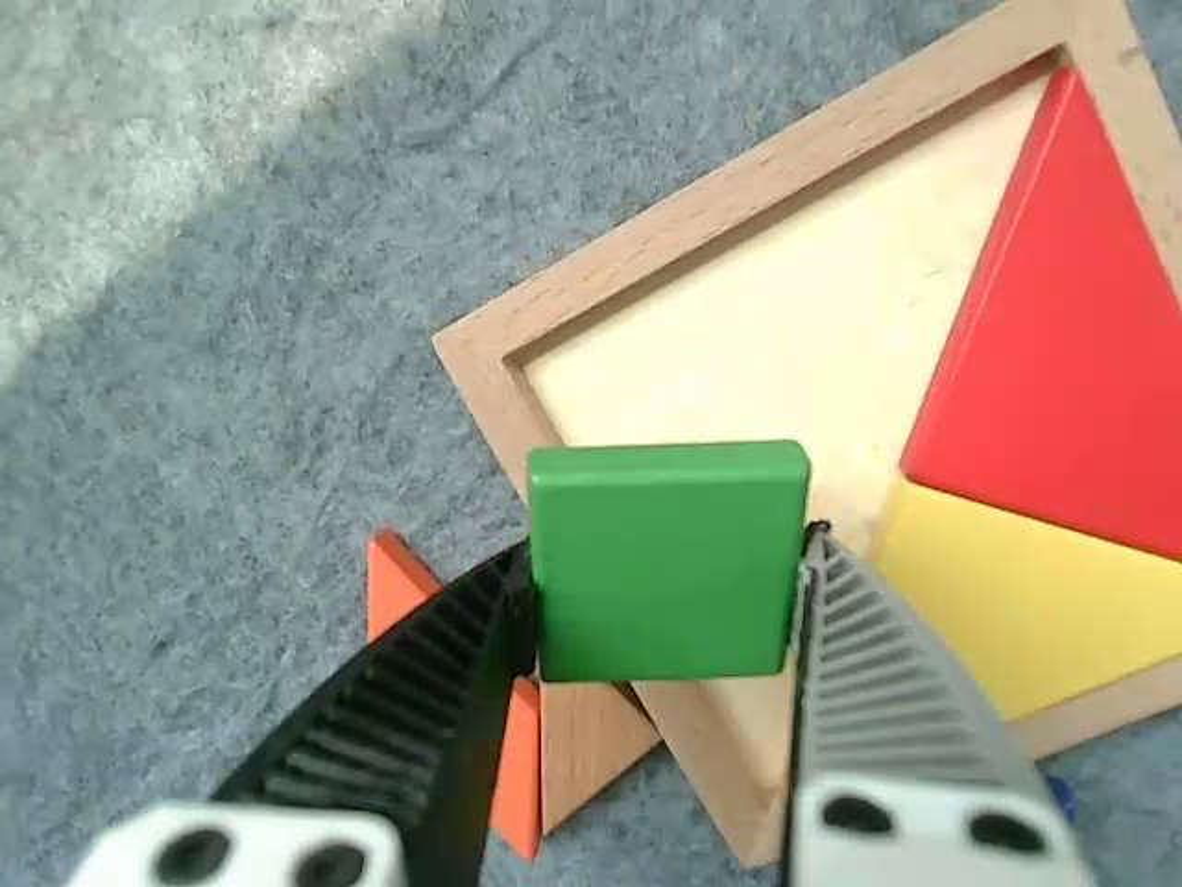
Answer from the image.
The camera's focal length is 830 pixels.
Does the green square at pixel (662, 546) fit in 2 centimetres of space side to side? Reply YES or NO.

NO

